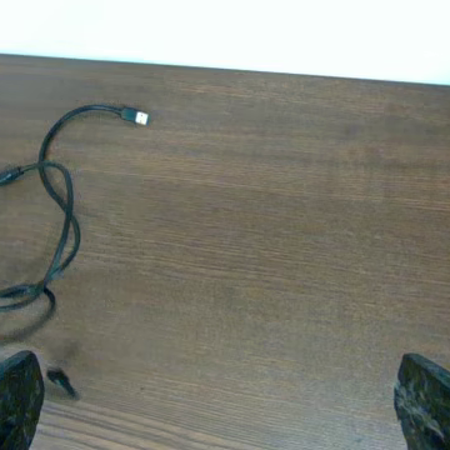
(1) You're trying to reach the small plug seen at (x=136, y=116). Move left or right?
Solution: left
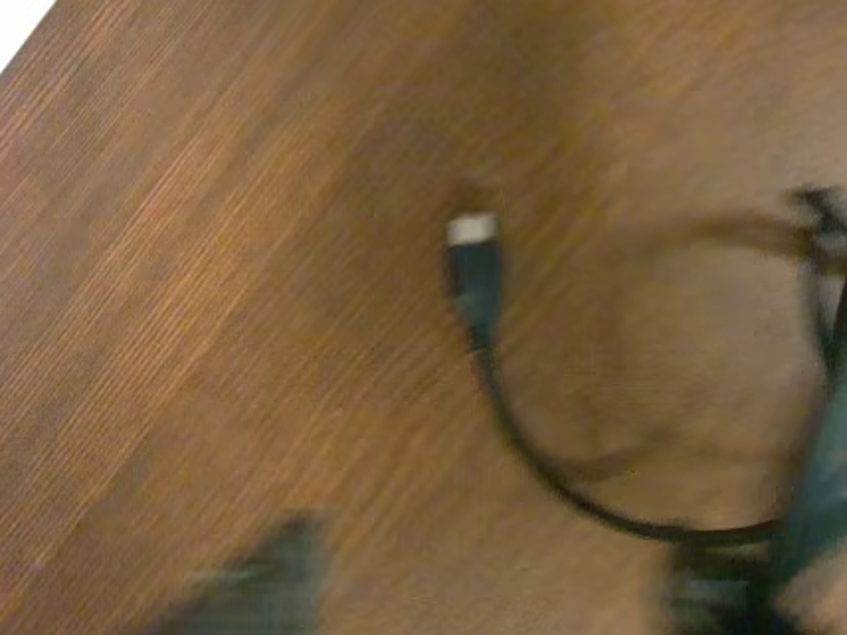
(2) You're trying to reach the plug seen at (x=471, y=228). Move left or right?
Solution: left
